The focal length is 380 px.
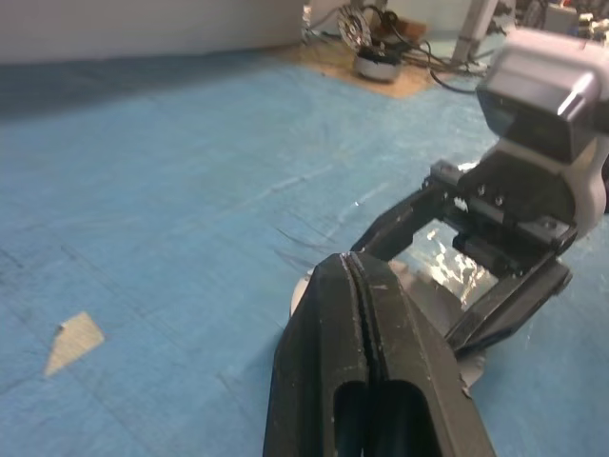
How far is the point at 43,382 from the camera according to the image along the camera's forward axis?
16.7 centimetres

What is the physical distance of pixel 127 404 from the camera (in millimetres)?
165

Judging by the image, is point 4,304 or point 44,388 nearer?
point 44,388

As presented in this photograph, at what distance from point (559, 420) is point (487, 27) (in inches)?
34.59

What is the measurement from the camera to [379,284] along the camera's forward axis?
3.15 inches

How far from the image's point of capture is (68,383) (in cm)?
16.8

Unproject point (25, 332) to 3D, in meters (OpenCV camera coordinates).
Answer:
(-0.141, 0.050, 0.185)

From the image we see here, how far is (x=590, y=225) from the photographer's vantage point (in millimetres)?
177

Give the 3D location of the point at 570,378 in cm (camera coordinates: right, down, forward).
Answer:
(15.6, 8.6, 22.1)

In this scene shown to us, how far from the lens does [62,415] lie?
157mm

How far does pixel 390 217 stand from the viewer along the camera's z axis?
197mm

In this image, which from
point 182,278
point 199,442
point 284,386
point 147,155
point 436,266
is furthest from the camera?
point 147,155

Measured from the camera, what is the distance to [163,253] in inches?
9.59

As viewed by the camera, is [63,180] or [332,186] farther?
[332,186]

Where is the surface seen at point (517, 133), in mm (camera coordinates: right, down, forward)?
(94, -45, 166)

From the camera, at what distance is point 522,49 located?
0.138 metres

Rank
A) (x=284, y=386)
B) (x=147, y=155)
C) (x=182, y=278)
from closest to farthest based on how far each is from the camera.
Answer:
1. (x=284, y=386)
2. (x=182, y=278)
3. (x=147, y=155)

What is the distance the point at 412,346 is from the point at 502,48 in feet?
0.445

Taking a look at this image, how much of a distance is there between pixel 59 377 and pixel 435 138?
473 millimetres

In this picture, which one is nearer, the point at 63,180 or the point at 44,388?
the point at 44,388

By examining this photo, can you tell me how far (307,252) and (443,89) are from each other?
1.953 ft

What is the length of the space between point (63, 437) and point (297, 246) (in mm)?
169

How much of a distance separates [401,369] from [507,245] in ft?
0.502
